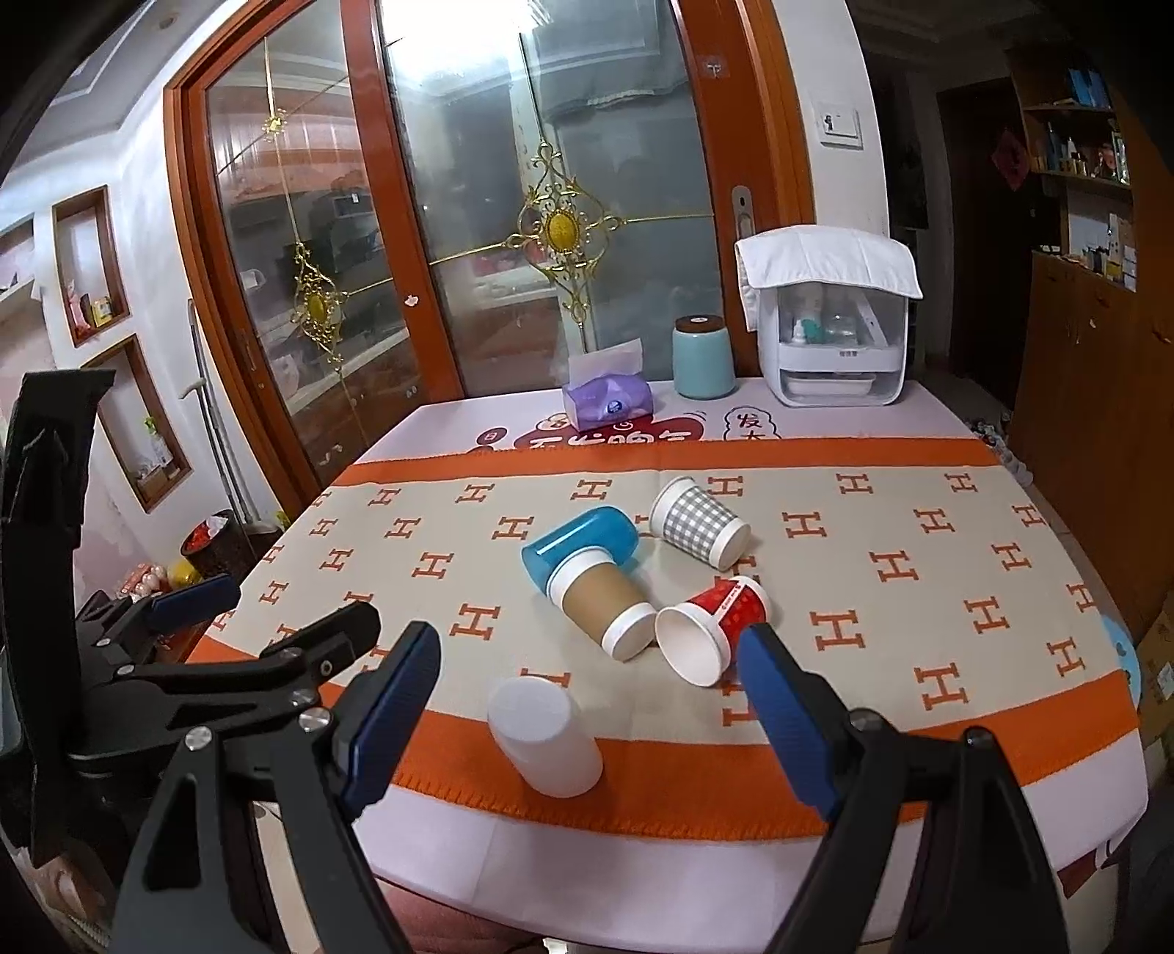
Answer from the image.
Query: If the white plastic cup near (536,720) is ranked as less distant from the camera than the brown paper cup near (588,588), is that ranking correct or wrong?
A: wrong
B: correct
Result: B
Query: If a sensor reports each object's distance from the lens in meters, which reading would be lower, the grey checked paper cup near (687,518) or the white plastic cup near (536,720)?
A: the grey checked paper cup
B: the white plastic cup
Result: B
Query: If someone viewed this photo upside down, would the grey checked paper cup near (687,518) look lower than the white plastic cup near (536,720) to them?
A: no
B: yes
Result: B
